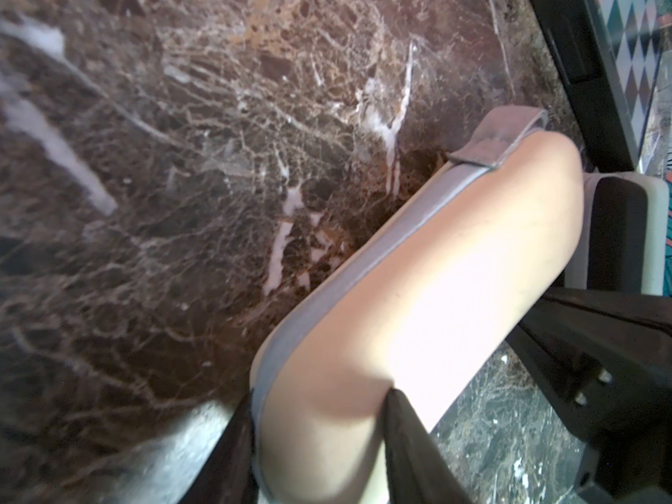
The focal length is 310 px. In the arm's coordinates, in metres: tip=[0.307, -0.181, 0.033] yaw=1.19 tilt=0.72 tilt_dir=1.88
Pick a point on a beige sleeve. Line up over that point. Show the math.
Beige sleeve: at (424, 318)
Where the gripper would land: (315, 405)
Offset right in the picture ≈ 0.028 m
Offset up in the picture ≈ 0.025 m
Picture right, in the arm's axes = (cos(yaw), sin(yaw)) = (cos(1.19), sin(1.19)) = (0.372, 0.928)
Picture up, in the arm's axes = (-sin(yaw), cos(yaw)) = (-0.928, 0.372)
Move = offset right · picture right + offset up · picture up = 0.028 · (0.372, 0.928) + 0.025 · (-0.928, 0.372) = (-0.013, 0.035) m
Target = tip + move = (0.307, -0.181) + (-0.013, 0.035) = (0.294, -0.146) m
Length of the move = √((-0.013)² + 0.035²) = 0.037 m
Lined up to begin with (within 0.02 m)? 0.037 ≥ 0.02, so no
